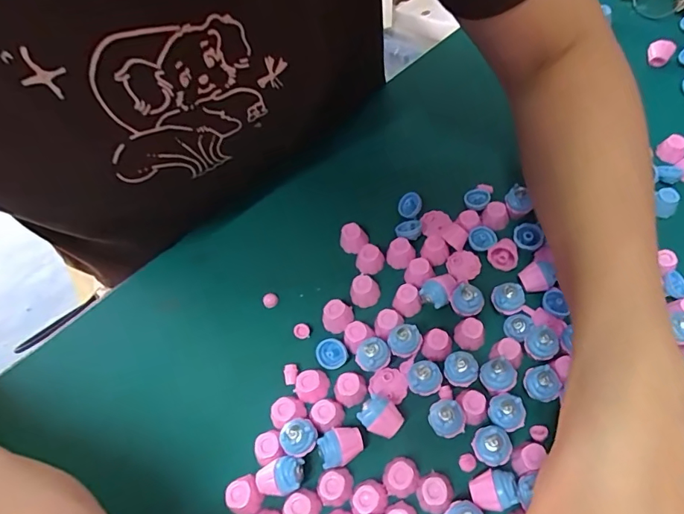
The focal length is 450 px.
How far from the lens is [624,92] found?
22.5cm

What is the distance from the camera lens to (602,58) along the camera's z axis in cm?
23.3

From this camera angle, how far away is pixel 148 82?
9.03 inches

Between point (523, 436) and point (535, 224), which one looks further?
point (535, 224)

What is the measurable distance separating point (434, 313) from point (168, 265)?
19.7 centimetres

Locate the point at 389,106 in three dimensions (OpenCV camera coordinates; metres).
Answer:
(0.045, -0.132, 0.405)

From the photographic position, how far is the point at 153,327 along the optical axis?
0.33 m

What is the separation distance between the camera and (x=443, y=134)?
37.4cm

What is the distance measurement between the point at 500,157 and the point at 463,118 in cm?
5.2

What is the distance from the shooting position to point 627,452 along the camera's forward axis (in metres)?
0.14

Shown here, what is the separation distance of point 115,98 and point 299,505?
0.717ft

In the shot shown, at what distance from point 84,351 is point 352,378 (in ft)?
0.61

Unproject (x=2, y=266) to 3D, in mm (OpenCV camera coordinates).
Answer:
(-810, 30, 1232)

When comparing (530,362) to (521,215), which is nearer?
(530,362)

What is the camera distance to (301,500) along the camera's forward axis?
0.24 m

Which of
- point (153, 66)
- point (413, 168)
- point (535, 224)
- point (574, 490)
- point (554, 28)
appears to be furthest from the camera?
point (413, 168)

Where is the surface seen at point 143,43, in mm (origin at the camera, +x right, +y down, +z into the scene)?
(-82, -90, 214)

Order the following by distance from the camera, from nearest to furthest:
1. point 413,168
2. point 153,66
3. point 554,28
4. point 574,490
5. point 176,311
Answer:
1. point 574,490
2. point 153,66
3. point 554,28
4. point 176,311
5. point 413,168

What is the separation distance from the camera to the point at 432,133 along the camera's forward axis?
0.38 meters

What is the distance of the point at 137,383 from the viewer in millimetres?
315

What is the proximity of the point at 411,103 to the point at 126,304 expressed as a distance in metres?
0.28

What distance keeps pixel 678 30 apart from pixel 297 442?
48.7cm

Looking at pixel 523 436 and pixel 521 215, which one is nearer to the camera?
pixel 523 436
